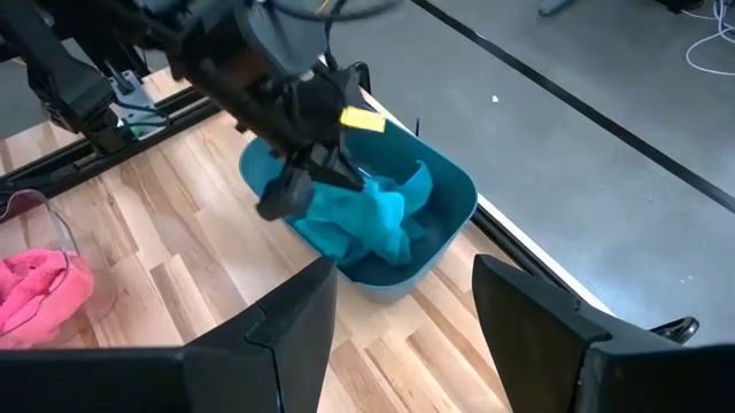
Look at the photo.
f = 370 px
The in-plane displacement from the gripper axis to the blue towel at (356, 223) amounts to 0.03 metres left and 0.13 metres down.
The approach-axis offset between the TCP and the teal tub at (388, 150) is 0.42 metres.
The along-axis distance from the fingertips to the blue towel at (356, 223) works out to 0.33 metres.
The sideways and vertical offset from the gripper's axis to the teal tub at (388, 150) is 0.01 metres right and 0.05 metres down.
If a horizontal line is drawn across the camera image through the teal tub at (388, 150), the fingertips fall below it.
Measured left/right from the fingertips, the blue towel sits 0.03 metres left.
